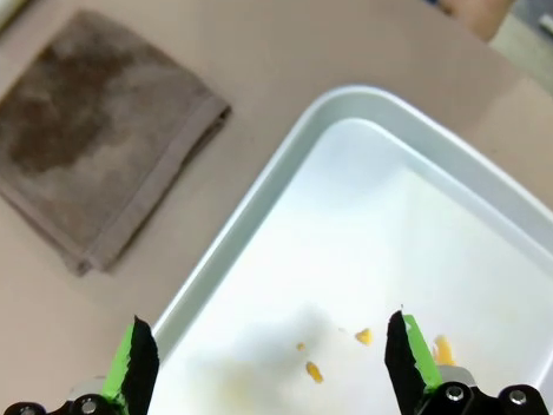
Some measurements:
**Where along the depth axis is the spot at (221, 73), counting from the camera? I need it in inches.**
about 12.8 inches

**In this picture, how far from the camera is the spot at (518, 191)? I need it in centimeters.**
about 29.4 centimeters

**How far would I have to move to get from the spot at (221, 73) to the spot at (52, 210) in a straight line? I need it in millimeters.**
about 165 millimeters

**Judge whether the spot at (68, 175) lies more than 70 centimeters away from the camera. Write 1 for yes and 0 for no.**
0

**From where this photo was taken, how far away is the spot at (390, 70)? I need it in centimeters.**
about 33.4 centimeters

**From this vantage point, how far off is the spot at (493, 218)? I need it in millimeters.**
about 313 millimeters

